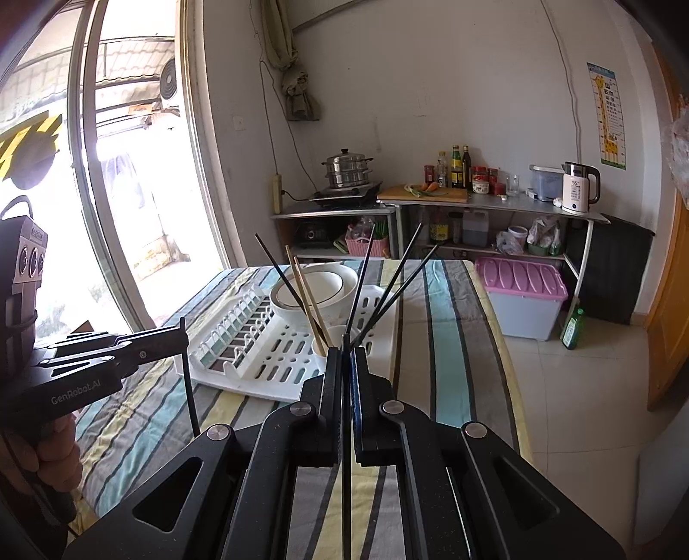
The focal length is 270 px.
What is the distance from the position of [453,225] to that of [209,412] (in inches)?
59.59

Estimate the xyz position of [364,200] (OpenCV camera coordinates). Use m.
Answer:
(0.117, -0.469, 1.355)

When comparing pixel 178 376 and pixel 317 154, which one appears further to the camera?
pixel 317 154

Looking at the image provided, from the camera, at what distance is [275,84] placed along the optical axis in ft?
4.233

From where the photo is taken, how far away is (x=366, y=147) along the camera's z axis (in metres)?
1.538

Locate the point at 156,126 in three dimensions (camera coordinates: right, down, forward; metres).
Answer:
(-2.201, -1.921, 2.097)

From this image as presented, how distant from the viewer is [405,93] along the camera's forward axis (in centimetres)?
125.8

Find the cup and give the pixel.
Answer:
[330,340]

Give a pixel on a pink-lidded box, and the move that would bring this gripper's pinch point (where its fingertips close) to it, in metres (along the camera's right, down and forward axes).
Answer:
[521,284], offset (0.912, -0.056, 1.000)

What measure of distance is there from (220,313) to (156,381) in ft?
0.717

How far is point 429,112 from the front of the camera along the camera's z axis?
4.147 ft

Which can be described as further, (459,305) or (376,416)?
(459,305)

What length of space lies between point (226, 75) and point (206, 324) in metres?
1.329

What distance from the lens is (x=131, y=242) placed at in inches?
93.82

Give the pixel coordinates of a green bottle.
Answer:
(573, 330)

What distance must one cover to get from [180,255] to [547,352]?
13.084 feet

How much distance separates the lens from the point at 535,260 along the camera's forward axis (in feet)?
4.170

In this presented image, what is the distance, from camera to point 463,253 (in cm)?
152.6

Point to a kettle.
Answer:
(577, 190)

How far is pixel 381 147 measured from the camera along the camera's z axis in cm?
150.0

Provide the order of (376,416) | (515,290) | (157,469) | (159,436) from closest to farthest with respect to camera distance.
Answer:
(376,416)
(157,469)
(159,436)
(515,290)
